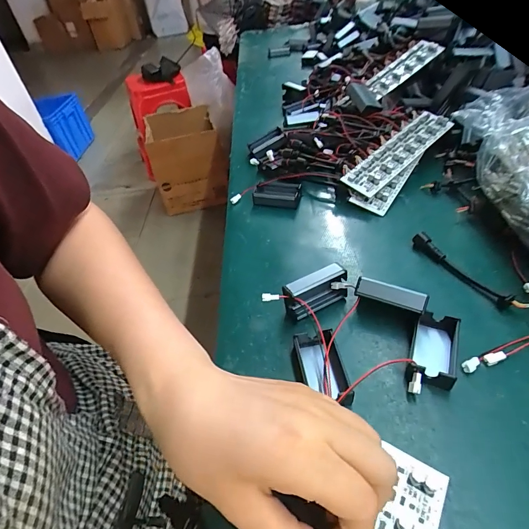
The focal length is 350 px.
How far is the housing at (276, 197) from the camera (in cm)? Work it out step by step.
Edges: (253, 192), (300, 197)
Real size: about 5.7 cm
Size in pixels = sqrt((300 - 253)^2 + (197 - 192)^2) = 47 px
Distance = focal length * real size / size in pixels = 350 * 5.7 / 47 = 42.4 cm
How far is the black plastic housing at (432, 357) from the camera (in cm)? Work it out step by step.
Edges: (423, 312), (418, 393)
Real size: about 5.8 cm
Size in pixels = sqrt((423 - 418)^2 + (393 - 312)^2) = 81 px
Distance = focal length * real size / size in pixels = 350 * 5.8 / 81 = 25.1 cm
